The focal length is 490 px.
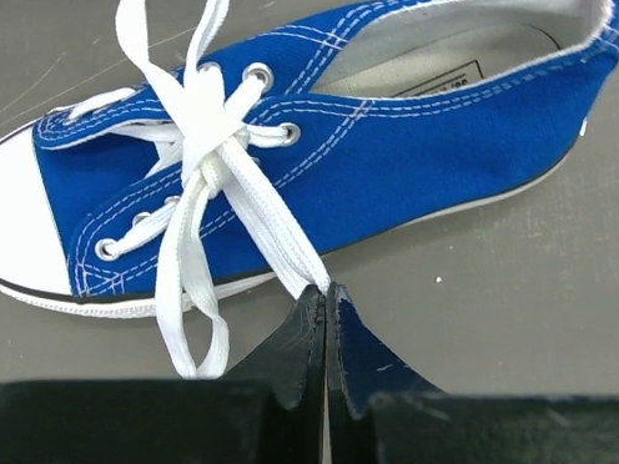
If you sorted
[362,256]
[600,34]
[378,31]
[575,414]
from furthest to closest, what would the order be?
[362,256], [378,31], [600,34], [575,414]

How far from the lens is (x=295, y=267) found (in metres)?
0.14

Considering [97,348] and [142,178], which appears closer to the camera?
[142,178]

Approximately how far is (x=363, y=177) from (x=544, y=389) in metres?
0.11

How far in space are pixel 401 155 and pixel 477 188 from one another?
0.03 m

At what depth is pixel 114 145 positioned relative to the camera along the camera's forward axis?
0.599 ft

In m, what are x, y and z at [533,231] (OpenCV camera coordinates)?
(0.090, 0.000, 0.192)

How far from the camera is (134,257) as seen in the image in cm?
19.0

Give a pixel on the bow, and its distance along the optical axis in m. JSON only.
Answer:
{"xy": [202, 124], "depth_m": 0.140}

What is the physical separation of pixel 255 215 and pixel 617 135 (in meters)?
0.14

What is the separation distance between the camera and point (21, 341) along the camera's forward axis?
23.8 cm

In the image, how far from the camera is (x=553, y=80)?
0.452 ft

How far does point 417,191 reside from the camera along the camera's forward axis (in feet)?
0.56

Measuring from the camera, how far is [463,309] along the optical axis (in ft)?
0.65

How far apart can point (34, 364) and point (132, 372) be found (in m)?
0.05

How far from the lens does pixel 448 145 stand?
16.4 centimetres

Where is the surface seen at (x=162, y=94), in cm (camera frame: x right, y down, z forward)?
(-4.3, -4.1, 14.5)

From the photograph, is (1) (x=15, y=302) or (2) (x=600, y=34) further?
(1) (x=15, y=302)
